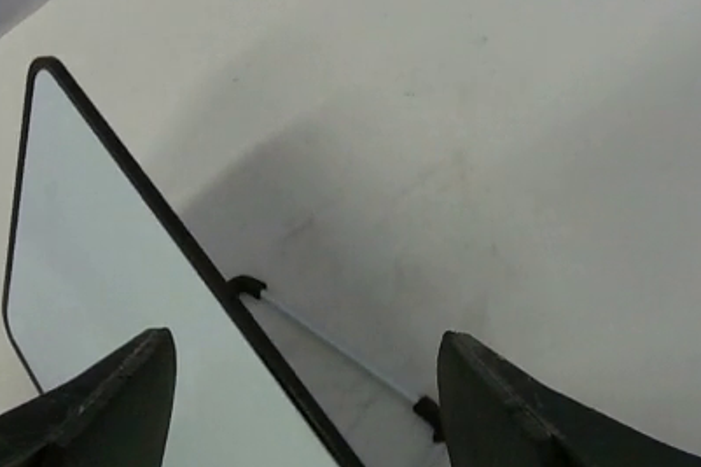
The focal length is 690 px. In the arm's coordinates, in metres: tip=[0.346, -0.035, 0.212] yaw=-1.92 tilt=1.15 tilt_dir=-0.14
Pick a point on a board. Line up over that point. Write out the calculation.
Board: pixel (100, 250)
Going straight down, the gripper lands at: (484, 379)
Offset right in the picture: about -0.145 m
Offset up in the picture: about 0.055 m
Picture right, in the arm's axes = (cos(yaw), sin(yaw)) = (cos(-1.92), sin(-1.92)) = (-0.342, -0.940)
Picture up, in the arm's axes = (-sin(yaw), cos(yaw)) = (0.940, -0.342)
Move = offset right * picture right + offset up * picture up = -0.145 * (-0.342, -0.940) + 0.055 * (0.940, -0.342) = (0.101, 0.117) m
New position = tip + move = (0.346, -0.035) + (0.101, 0.117) = (0.447, 0.082) m
Distance to move = sqrt(0.101^2 + 0.117^2) = 0.155 m
Lined up to begin with (within 0.02 m)? 0.155 >= 0.02, so no
